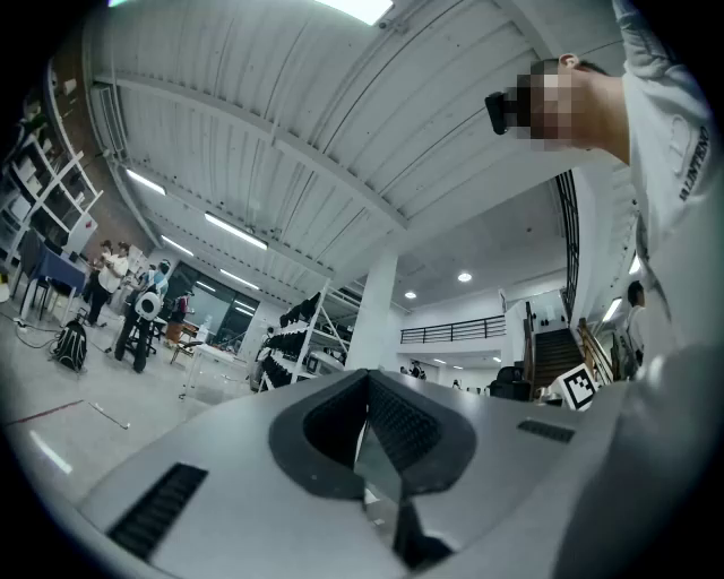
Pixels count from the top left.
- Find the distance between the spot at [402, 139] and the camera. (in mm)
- approximately 1227 mm
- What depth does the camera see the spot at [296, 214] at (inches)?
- approximately 91.0 in
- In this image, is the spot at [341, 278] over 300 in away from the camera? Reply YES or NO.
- NO
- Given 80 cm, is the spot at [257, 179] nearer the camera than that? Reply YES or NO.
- NO
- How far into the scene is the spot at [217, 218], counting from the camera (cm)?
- approximately 212.2 cm
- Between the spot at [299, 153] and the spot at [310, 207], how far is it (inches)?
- approximately 34.2 in
